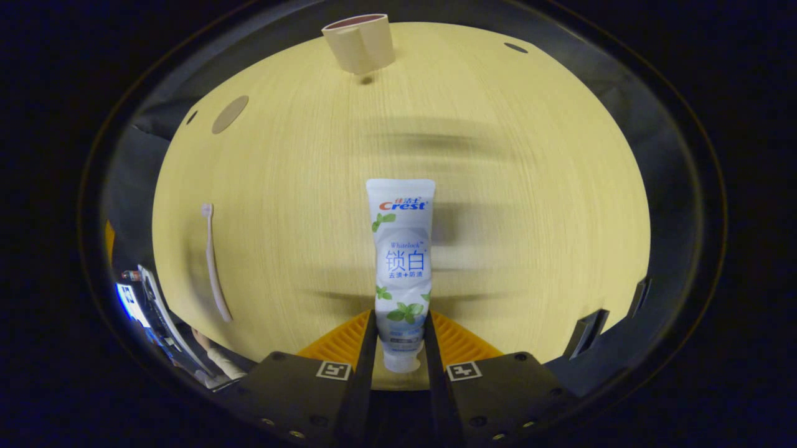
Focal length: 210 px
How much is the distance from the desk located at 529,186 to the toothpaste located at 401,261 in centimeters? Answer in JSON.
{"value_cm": 12.3}
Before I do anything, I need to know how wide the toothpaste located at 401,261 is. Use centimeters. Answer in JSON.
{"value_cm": 3.2}
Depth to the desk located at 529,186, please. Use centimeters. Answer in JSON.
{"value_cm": 13.4}
